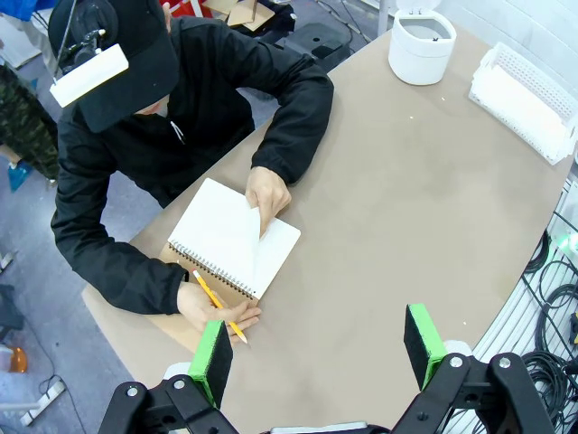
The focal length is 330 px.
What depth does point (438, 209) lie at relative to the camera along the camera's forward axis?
1.864 feet

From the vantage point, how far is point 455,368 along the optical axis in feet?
0.274

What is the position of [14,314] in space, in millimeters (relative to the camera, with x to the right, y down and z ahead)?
(-1630, 555, 1408)

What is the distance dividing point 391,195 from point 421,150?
12.6 centimetres

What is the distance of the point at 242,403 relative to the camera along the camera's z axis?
0.480 meters

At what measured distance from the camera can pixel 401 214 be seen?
1.872 ft

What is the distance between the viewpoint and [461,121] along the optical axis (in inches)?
24.85

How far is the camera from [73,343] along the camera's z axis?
1379mm

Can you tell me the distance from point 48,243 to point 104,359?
806mm

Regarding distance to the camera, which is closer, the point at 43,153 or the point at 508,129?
the point at 508,129

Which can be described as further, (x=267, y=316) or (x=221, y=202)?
(x=221, y=202)

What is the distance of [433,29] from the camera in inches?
24.77

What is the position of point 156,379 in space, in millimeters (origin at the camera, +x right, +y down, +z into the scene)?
(-233, 281, 505)

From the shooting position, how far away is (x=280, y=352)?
1.664 feet

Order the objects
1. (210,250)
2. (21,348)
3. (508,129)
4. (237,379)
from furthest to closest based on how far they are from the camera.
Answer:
(21,348) → (508,129) → (210,250) → (237,379)

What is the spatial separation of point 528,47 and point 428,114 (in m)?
1.362

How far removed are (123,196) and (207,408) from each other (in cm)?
181.6
